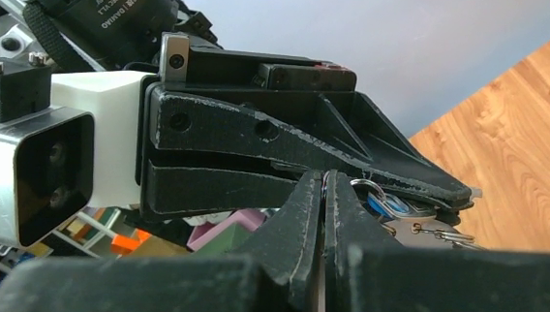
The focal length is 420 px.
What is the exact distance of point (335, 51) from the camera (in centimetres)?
70.4

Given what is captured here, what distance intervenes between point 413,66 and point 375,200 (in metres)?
0.609

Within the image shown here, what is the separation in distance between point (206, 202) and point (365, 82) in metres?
0.606

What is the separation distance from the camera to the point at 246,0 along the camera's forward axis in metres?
0.676

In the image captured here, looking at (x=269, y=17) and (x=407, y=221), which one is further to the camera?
(x=269, y=17)

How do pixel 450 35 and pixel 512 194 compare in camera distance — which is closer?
pixel 512 194

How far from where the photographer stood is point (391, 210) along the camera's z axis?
0.148m

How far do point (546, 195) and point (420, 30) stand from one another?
346mm

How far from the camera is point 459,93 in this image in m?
0.714

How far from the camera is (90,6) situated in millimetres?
206

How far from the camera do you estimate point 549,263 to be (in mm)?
32

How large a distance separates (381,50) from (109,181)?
1.971 feet

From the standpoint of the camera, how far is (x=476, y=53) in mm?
669

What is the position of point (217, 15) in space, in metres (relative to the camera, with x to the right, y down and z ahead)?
(-0.094, -0.236, 0.696)

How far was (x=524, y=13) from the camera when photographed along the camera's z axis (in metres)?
0.621

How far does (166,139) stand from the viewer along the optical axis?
0.528ft

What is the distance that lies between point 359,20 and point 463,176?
303 mm

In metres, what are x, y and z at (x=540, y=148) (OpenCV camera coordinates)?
(0.333, -0.008, 0.483)

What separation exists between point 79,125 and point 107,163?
2.1 centimetres

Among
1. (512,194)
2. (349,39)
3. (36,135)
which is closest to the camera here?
(36,135)

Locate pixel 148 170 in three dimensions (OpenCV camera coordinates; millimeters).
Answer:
(-49, 5, 171)

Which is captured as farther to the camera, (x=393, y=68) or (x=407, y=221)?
(x=393, y=68)

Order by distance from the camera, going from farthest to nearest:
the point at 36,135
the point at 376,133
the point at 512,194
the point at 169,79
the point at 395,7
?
the point at 395,7 → the point at 512,194 → the point at 376,133 → the point at 169,79 → the point at 36,135
